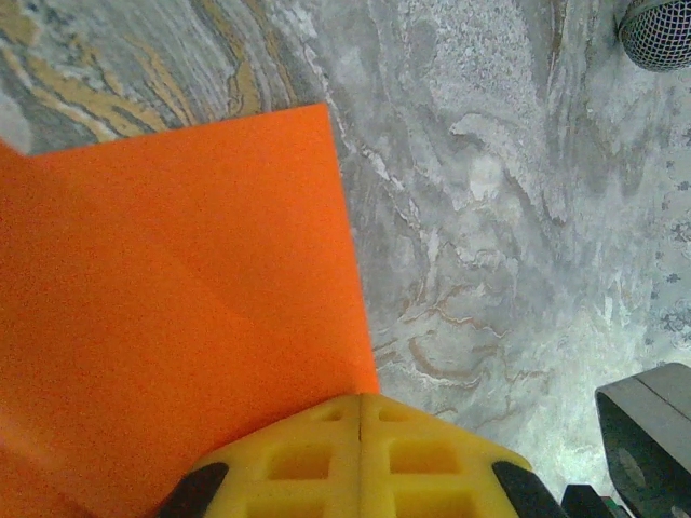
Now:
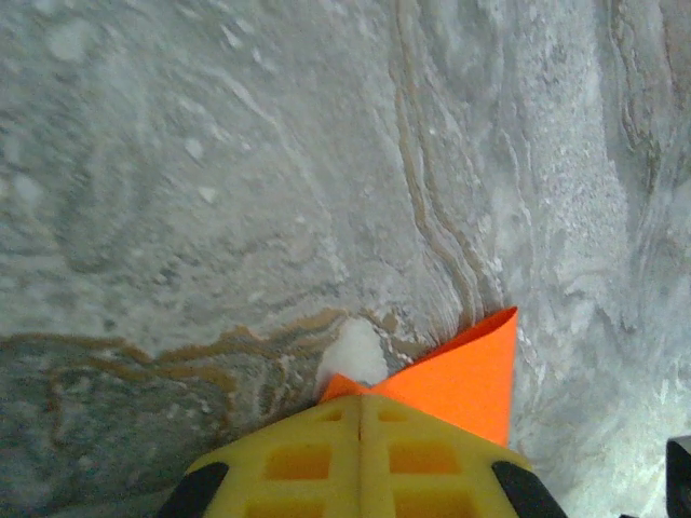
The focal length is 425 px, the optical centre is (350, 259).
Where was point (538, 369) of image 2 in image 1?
[425, 235]
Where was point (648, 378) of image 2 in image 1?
[588, 290]
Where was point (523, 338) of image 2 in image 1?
[386, 175]
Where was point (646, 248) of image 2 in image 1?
[563, 118]
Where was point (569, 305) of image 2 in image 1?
[462, 153]
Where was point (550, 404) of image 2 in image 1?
[455, 293]
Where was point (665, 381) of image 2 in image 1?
[608, 299]
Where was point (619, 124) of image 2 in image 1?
out of view
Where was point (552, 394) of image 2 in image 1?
[456, 279]
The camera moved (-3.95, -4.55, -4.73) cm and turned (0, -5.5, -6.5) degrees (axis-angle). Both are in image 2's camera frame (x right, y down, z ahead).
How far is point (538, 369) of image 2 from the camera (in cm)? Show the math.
Same point in image 1: (425, 235)
Lens distortion: small
Without the rotation = (425, 235) rotated by (0, 5.5, 6.5) degrees = (470, 246)
Parallax in y = 246 − 369 = -123 px
Pixels from centre = 246 − 259 = -13 px
Depth = (focal length × move down − pixels from centre × move ahead) / parallax = (425 × (-4.55) − (-13) × (-4.73)) / (-123) = (-1933.75 − 61.49) / (-123) = -1995.24 / (-123) = 16.2 cm
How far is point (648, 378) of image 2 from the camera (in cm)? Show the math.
Same point in image 1: (588, 290)
Lens distortion: small
Without the rotation = (588, 290) rotated by (0, 5.5, 6.5) degrees = (639, 323)
Parallax in y = 323 − 378 = -55 px
Pixels from centre = 323 − 259 = 64 px
Depth = (focal length × move down − pixels from centre × move ahead) / parallax = (425 × (-4.55) − 64 × (-4.73)) / (-55) = (-1933.75 − (-302.72)) / (-55) = -1631.03 / (-55) = 29.7 cm
